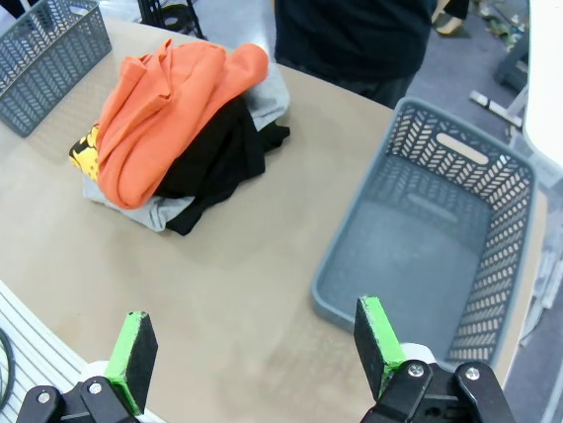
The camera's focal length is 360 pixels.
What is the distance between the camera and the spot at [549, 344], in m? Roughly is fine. 1.22 m
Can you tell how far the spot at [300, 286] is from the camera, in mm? 474 mm
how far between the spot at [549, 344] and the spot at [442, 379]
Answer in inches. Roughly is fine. 67 in
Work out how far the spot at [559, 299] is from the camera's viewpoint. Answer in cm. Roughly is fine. 130 cm
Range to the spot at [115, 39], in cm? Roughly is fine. 69 cm
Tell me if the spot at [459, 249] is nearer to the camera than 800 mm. Yes
